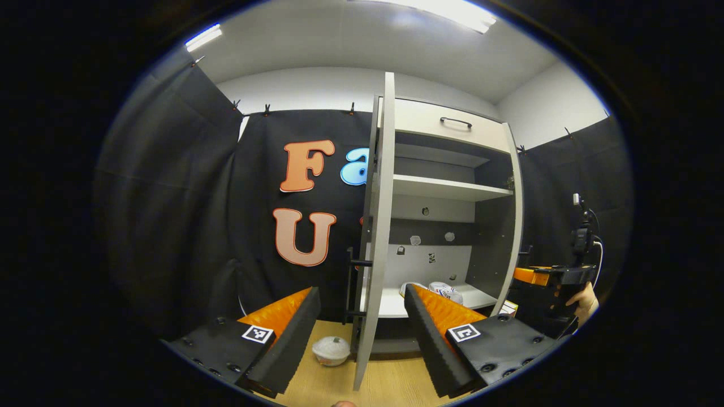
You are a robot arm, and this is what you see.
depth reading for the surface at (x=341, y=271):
0.839 metres
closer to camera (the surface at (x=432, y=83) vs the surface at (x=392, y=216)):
the surface at (x=392, y=216)
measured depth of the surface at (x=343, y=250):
0.847 metres
